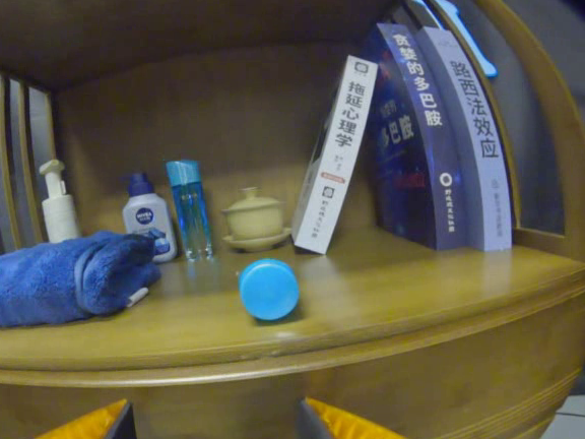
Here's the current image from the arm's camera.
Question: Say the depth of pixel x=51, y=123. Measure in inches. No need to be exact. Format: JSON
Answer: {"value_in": 16}

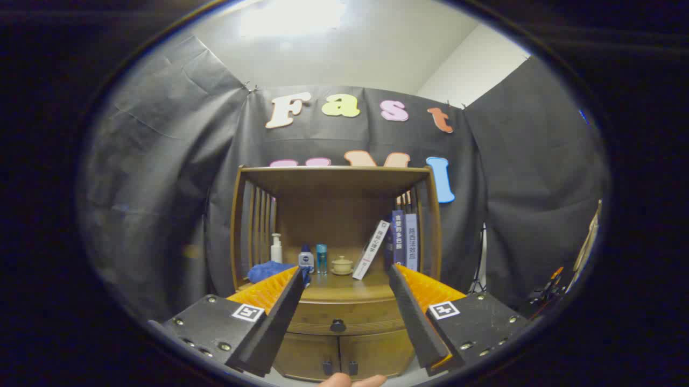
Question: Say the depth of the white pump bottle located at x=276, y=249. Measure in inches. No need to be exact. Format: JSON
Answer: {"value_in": 24}

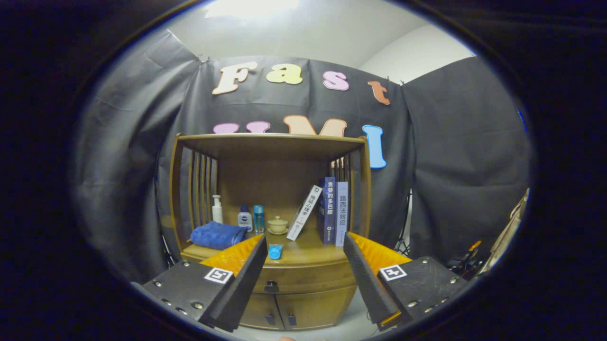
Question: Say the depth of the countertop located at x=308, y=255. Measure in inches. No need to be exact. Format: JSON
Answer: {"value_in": 16}

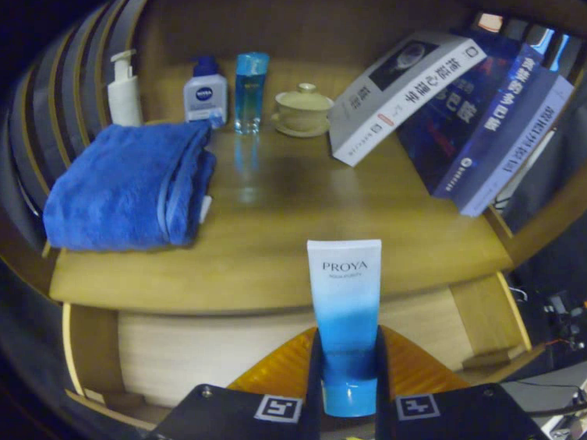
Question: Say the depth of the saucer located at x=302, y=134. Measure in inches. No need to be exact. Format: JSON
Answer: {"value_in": 13}

